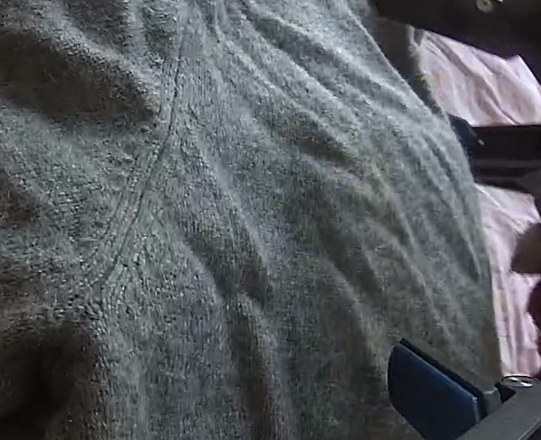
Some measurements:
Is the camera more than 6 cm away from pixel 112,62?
Yes
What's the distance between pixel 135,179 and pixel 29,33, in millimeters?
35 mm
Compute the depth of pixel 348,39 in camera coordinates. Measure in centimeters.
21.5 cm
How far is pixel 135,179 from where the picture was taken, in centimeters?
11.8 cm
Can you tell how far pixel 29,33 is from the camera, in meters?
0.106 m
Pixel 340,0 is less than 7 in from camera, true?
No
